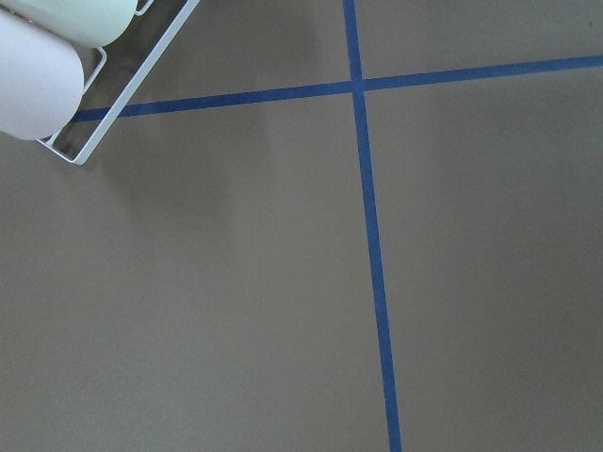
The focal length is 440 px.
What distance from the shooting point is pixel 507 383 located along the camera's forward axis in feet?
1.213

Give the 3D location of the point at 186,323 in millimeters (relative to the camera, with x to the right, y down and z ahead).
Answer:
(-99, 81, 375)

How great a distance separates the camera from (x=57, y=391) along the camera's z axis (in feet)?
1.233

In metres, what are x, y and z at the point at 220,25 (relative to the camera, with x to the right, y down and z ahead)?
(-0.070, -0.176, 0.379)

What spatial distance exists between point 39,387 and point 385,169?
35.2 cm

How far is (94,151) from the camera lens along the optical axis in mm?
379

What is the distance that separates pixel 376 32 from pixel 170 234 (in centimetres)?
24.9

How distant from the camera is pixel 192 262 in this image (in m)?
0.376

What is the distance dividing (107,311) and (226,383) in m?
0.119

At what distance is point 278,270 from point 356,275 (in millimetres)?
67

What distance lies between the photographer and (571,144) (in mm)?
372

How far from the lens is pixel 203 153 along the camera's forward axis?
37.8cm

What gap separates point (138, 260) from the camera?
377 mm

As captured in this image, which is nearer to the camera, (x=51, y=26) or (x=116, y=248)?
(x=51, y=26)

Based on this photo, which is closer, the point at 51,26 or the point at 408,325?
the point at 51,26

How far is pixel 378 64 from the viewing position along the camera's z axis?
1.235 ft

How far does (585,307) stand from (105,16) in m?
0.428

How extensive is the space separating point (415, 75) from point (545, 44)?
0.379ft

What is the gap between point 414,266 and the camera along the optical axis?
0.373 meters

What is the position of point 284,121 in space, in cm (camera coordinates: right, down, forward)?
(-1.5, -9.2, 37.7)

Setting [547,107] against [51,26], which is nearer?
[51,26]
